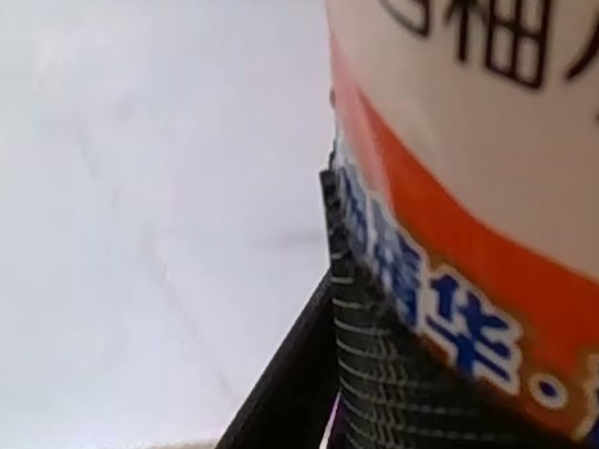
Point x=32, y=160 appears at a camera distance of 13.7 inches.
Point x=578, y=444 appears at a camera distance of 2.2 inches.
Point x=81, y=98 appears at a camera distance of 12.9 inches.
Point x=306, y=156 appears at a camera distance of 13.4 inches.
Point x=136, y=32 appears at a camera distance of 12.1 inches.
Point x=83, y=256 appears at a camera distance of 15.1 inches.
